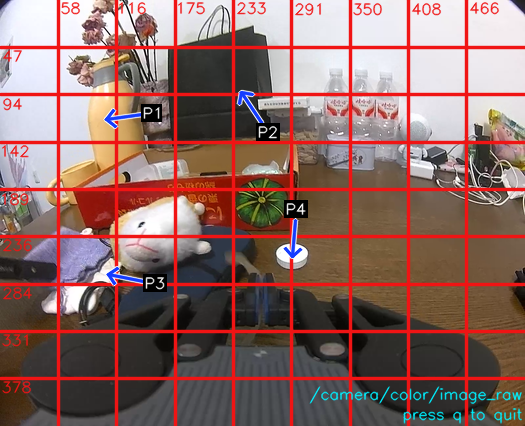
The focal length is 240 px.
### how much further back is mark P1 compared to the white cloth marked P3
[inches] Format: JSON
{"estimate_in": 9.2}

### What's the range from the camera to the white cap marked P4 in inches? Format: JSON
{"estimate_in": 9.0}

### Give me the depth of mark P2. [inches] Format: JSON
{"estimate_in": 19.5}

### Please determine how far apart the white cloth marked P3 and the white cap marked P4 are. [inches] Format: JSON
{"estimate_in": 7.2}

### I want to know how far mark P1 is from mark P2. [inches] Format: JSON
{"estimate_in": 12.5}

